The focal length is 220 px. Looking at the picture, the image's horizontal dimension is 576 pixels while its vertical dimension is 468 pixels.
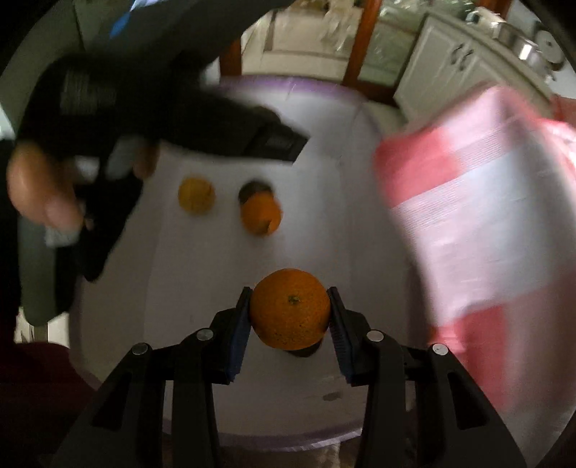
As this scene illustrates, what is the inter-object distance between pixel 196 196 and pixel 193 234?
46mm

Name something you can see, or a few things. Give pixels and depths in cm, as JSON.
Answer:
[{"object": "yellow fruit", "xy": [196, 195], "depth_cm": 24.0}, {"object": "box", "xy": [360, 230], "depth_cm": 23.3}, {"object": "orange fruit", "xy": [261, 215], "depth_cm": 22.9}]

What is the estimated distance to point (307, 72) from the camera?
1234 millimetres

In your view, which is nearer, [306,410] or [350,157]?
[306,410]

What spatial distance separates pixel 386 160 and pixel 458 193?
0.037m

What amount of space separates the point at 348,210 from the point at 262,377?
0.714 feet

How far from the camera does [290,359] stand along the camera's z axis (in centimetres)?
20.6

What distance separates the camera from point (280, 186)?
28.3 cm

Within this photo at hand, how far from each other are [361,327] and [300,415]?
0.178m

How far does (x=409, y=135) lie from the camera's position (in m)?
0.084

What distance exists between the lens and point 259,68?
1.226 m

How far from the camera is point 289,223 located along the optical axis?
0.264m

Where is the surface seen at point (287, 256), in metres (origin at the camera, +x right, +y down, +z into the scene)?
(-0.002, 0.020, 0.249)

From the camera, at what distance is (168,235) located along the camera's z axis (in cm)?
24.5

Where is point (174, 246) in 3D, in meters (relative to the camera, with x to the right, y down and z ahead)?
(-0.137, 0.008, 0.241)

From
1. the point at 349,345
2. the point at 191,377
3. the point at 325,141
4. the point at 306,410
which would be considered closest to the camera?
the point at 191,377

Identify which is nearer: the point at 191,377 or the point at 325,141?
the point at 191,377

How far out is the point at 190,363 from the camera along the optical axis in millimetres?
59
